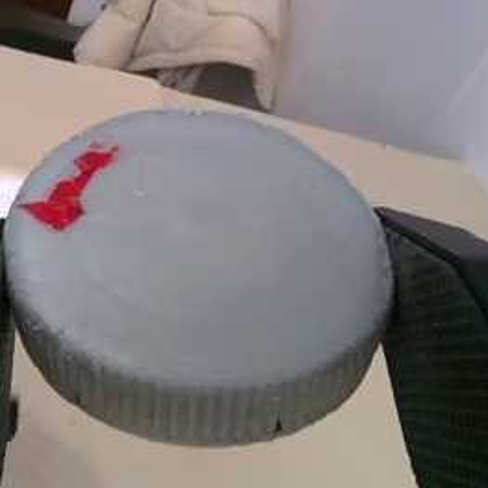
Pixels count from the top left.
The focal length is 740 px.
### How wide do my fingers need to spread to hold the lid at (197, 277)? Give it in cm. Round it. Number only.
5

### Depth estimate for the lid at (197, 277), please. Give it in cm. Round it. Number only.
9

